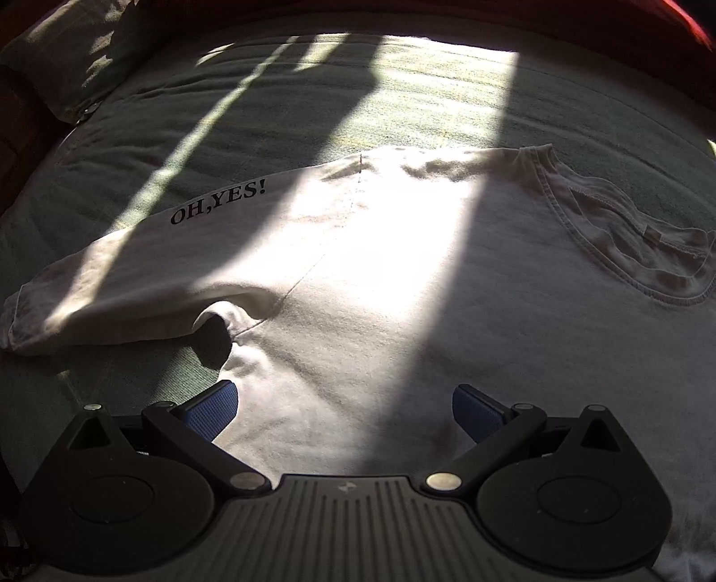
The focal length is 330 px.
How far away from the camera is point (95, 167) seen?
0.352m

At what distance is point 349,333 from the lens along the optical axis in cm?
18.0

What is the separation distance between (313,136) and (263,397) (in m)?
0.217

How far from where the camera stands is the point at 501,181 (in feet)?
0.665

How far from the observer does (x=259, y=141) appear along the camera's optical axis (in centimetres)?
27.5

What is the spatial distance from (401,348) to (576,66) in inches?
16.05

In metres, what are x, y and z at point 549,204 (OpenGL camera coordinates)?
(0.137, 0.070, -0.188)

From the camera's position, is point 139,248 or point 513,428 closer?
point 513,428

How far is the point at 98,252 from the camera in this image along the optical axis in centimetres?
26.0

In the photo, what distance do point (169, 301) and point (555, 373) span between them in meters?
0.238

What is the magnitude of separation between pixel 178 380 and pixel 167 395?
14 millimetres

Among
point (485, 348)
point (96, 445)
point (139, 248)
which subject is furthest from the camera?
point (139, 248)

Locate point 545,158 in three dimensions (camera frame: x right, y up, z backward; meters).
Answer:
(0.145, 0.108, -0.194)

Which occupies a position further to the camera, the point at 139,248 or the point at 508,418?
the point at 139,248

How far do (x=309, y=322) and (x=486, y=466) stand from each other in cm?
13.9

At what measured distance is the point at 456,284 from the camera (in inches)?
7.09

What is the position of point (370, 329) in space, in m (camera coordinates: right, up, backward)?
(0.013, -0.012, -0.179)

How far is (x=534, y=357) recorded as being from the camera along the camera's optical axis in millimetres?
154

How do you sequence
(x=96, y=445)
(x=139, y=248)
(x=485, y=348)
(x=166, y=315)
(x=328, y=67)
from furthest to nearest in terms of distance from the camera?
(x=328, y=67)
(x=139, y=248)
(x=166, y=315)
(x=485, y=348)
(x=96, y=445)

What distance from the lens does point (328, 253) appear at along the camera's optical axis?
205 millimetres

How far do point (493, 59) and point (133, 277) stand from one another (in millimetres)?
429

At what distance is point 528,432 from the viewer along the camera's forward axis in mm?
71

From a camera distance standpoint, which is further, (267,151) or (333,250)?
(267,151)
